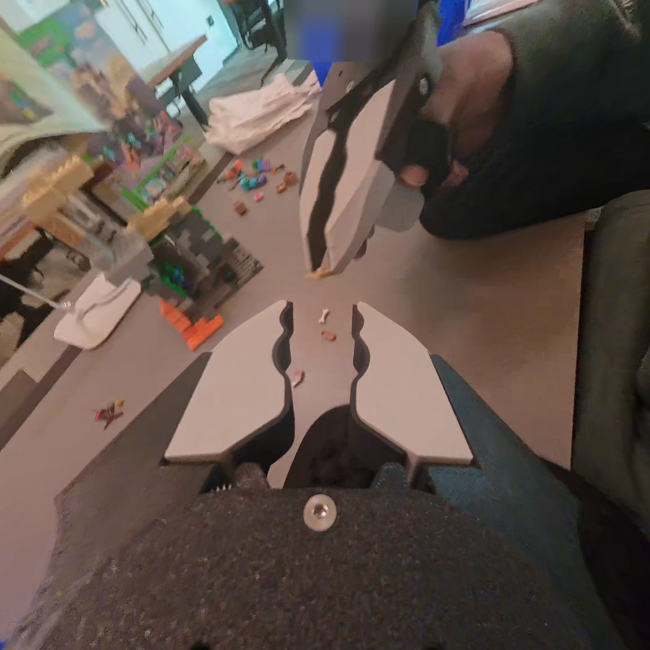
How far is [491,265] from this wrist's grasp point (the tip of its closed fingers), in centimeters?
17.2

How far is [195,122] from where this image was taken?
3337mm

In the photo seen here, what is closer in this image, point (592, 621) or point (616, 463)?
point (592, 621)

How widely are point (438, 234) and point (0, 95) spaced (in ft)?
1.689

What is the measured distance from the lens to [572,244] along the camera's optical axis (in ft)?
0.702

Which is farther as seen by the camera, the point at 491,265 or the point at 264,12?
the point at 264,12

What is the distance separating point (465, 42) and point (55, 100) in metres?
0.488

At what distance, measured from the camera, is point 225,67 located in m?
4.642

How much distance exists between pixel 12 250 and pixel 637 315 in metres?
2.103

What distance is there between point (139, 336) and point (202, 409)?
371mm

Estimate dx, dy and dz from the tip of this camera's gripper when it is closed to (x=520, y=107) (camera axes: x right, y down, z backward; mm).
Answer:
(130, -134, -36)

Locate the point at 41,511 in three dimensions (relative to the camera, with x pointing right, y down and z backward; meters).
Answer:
(-0.289, 0.190, -0.277)

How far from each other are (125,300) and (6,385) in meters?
0.241

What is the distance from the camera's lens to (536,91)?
0.572 ft

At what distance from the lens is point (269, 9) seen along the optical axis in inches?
98.15

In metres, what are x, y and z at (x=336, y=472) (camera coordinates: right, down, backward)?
(0.008, 0.095, -0.176)

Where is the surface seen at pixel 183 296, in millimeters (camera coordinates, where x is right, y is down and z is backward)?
(-168, -34, -325)

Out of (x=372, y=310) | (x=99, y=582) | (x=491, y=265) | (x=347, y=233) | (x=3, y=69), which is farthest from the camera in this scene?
(x=3, y=69)

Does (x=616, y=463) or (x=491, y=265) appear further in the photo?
(x=491, y=265)

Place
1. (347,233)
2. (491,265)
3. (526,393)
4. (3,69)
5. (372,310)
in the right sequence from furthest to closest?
(3,69)
(491,265)
(526,393)
(347,233)
(372,310)

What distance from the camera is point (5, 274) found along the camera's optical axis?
4.504 ft

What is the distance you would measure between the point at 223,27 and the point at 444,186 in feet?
22.736

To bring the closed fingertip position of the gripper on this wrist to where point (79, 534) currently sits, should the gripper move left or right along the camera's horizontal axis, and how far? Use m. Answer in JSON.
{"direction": "left", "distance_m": 0.043}

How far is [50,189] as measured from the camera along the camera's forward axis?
0.792 ft

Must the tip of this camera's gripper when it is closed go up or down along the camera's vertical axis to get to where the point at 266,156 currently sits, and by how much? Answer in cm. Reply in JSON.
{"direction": "up", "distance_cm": 31.0}

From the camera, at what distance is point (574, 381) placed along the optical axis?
170 millimetres

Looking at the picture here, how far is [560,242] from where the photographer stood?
8.62 inches
